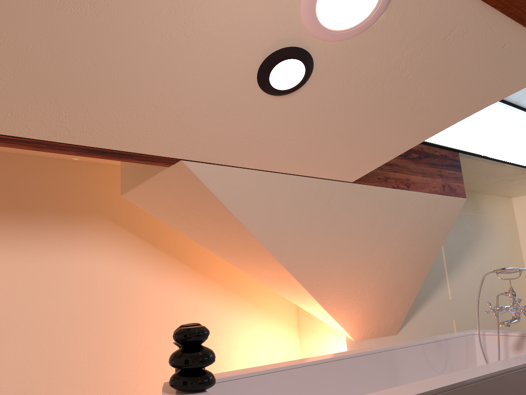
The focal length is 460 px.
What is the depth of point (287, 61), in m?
1.762
